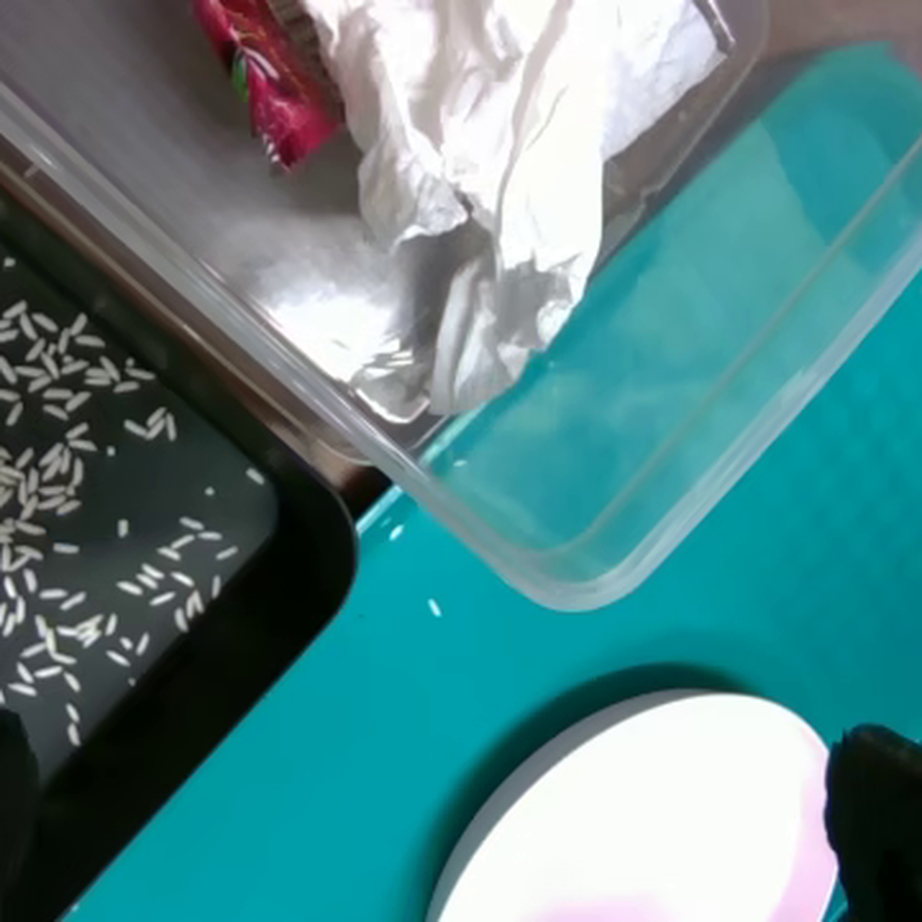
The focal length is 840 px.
Operator: Do you need to move left to be aligned with the red wrapper @ [293, 119]? (Y/N)
Robot: Y
Operator: Compute the depth of the red wrapper @ [293, 119] in camera coordinates. Report lengths in m.
Robot: 0.158 m
Operator: Find how much the red wrapper @ [293, 119] is above or below the end effector axis, per the wrist camera. Report lengths in m.
Robot: up by 0.061 m
